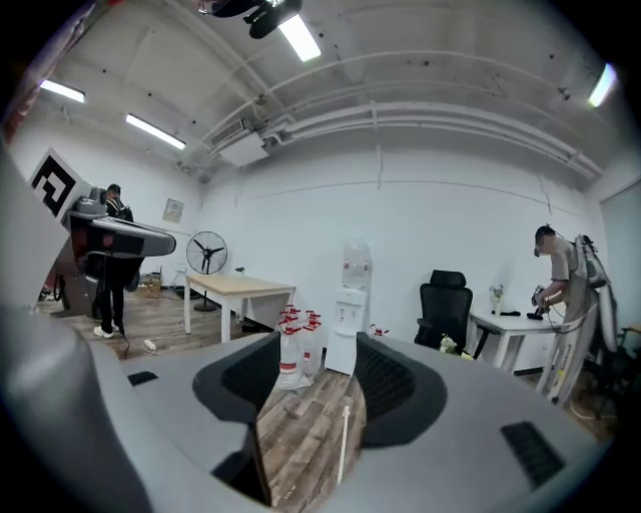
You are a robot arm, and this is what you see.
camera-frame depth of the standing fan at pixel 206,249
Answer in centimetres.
227.1 centimetres.
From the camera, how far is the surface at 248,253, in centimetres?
Roughly 229.0 centimetres from the viewpoint.
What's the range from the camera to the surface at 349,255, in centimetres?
The surface at 349,255 sits about 143.3 centimetres away.
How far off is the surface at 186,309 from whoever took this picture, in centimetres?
Depth: 138.5 centimetres.
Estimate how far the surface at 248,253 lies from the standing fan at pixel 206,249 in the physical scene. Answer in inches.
32.8 inches or so.
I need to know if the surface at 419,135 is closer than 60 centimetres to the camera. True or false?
false
